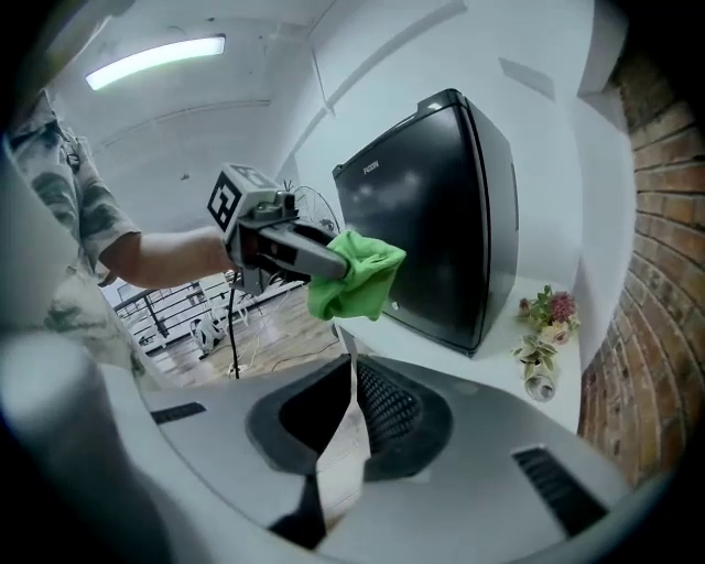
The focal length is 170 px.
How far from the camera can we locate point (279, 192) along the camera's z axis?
19.2cm

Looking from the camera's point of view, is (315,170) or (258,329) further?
(258,329)

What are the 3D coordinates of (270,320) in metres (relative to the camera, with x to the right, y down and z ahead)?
(-1.245, 0.625, 2.245)

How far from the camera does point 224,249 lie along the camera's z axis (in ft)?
0.605

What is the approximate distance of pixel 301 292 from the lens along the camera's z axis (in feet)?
9.776

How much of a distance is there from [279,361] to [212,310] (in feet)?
5.746

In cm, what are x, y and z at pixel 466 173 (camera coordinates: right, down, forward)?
(15.8, -14.8, 19.0)

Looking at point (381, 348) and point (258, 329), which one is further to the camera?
point (258, 329)

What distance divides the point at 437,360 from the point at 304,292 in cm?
284.9

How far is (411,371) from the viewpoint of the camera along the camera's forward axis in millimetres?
77

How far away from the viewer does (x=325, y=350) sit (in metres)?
1.486

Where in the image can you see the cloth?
(359,280)

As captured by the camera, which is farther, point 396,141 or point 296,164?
point 296,164

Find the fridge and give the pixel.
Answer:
(442, 208)

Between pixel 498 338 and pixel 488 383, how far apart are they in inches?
5.39

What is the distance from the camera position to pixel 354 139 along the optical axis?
1.047 metres

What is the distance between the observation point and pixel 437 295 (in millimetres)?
317

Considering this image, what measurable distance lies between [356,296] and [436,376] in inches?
4.91

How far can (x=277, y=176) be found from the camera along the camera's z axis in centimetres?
257.0
